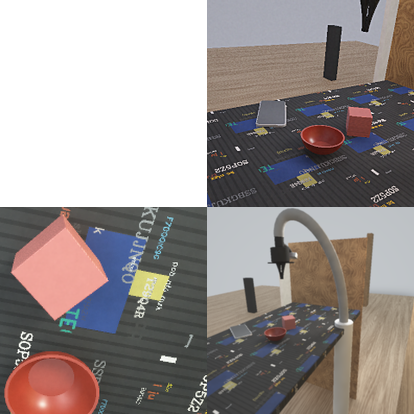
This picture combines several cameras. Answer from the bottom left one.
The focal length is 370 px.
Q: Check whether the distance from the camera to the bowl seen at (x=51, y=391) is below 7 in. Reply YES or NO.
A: NO
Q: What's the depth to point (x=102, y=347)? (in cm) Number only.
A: 37.7
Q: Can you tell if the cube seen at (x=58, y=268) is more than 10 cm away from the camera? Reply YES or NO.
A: YES
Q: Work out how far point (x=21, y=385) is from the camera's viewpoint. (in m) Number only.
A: 0.371
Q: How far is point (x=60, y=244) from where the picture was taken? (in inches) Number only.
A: 10.8
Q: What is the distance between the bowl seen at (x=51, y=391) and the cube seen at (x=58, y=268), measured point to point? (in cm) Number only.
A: 15.9
